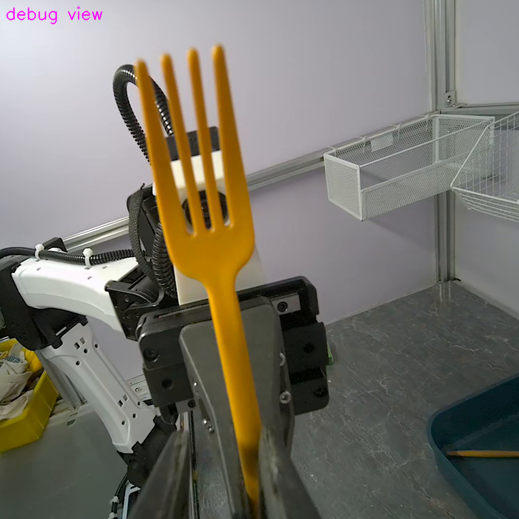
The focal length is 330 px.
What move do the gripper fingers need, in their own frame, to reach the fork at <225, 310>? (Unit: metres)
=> right: 0.00, up: 0.04 and forward: 0.01
